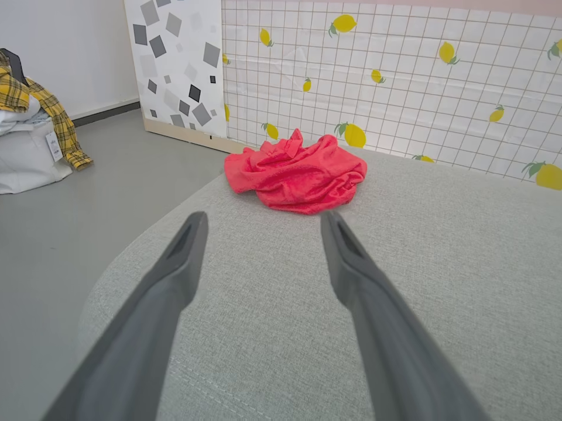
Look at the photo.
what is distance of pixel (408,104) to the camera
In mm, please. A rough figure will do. 934
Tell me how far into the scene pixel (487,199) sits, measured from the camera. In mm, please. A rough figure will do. 421
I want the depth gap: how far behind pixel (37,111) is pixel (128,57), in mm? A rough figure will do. 732
